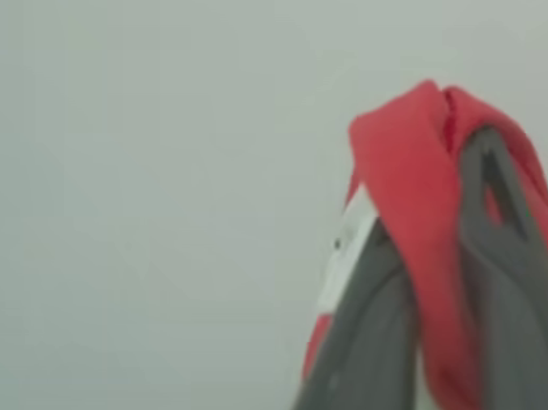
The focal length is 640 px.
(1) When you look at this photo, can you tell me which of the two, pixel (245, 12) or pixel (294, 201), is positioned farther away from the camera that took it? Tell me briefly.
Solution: Between pixel (245, 12) and pixel (294, 201), the object deeper in the scene is pixel (294, 201).
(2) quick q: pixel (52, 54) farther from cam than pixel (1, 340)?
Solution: no
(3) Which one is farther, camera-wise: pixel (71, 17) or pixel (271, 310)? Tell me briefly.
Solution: Of pixel (71, 17) and pixel (271, 310), the one farther from the camera is pixel (271, 310).
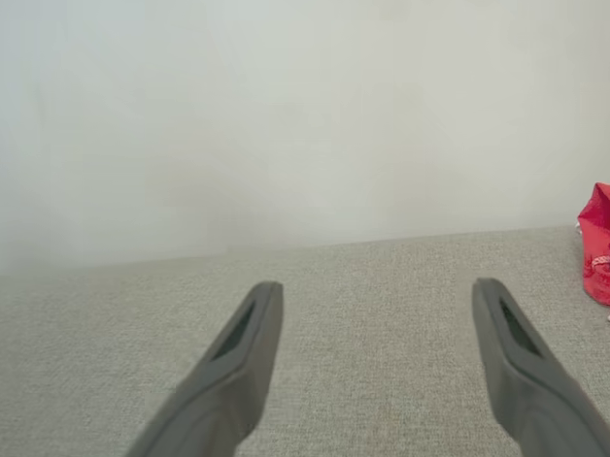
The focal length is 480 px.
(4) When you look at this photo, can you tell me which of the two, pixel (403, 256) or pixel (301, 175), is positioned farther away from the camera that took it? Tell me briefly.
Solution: Between pixel (403, 256) and pixel (301, 175), the object deeper in the scene is pixel (301, 175).
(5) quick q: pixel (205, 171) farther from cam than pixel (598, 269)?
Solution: yes
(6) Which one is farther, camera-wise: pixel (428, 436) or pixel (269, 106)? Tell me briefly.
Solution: Of pixel (428, 436) and pixel (269, 106), the one farther from the camera is pixel (269, 106).
